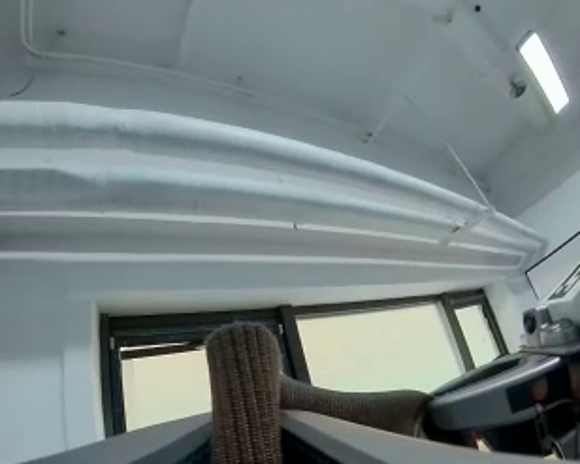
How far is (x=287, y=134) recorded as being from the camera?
1897 millimetres

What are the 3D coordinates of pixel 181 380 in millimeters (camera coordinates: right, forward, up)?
(-516, 1186, -711)

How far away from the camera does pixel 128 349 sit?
1037mm

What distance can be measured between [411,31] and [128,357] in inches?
110.38

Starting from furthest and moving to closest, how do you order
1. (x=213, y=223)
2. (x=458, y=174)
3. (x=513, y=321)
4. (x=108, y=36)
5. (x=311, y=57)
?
(x=458, y=174) > (x=513, y=321) > (x=311, y=57) > (x=108, y=36) > (x=213, y=223)

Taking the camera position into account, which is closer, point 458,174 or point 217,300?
point 217,300

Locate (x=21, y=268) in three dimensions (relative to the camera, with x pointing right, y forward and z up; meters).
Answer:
(-0.970, 0.765, -0.102)

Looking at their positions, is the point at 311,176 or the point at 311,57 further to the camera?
the point at 311,57

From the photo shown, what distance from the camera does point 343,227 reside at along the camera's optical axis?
1.346 metres

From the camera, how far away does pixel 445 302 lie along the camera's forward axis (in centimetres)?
236.9

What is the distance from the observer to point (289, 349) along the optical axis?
137.9cm

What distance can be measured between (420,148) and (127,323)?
125.45 inches

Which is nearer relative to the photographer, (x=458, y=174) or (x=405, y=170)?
(x=405, y=170)

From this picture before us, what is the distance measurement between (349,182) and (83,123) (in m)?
0.873

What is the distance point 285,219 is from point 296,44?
1464mm

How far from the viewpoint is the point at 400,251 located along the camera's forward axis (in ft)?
6.205

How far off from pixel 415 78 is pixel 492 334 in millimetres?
2560

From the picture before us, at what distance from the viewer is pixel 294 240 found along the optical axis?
1.441 m

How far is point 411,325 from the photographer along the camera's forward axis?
2.079 meters

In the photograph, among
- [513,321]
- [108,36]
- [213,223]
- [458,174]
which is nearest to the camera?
[213,223]

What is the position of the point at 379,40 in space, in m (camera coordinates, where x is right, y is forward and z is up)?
(0.692, 1.980, 1.445)

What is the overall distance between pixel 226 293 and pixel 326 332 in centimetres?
77.4

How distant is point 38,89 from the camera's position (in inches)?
44.44
